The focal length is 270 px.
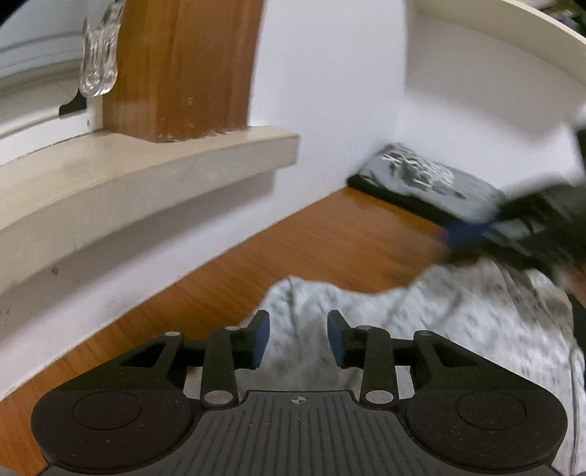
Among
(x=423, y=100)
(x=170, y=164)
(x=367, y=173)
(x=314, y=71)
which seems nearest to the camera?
(x=170, y=164)

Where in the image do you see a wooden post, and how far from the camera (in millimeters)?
[183,73], 126 millimeters

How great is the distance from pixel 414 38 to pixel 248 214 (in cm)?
65.2

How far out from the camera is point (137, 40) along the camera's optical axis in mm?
111

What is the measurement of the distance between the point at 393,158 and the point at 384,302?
394 millimetres

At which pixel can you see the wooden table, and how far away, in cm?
[293,249], 28.0 cm

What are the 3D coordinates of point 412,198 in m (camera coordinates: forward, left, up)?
(0.427, -0.191, 0.084)

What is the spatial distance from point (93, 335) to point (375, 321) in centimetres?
20.0

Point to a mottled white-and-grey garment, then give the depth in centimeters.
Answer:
(440, 322), 18.6 centimeters

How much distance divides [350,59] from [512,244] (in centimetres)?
31.5

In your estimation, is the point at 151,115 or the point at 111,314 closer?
the point at 151,115

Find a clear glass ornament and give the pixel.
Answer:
[99,62]

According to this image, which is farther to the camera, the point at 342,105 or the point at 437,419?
the point at 342,105

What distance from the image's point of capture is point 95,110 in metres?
0.163

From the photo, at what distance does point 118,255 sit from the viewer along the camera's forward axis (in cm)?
15.2

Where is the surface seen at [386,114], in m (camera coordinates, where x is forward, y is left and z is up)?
(0.532, -0.193, 0.293)

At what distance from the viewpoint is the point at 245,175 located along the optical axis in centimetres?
17.8

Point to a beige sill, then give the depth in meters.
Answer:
(146, 183), 0.115 meters

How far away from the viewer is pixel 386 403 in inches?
2.18

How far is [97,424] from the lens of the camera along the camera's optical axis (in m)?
0.039

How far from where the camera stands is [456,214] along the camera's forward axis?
0.389 metres

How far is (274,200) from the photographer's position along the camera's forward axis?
297mm
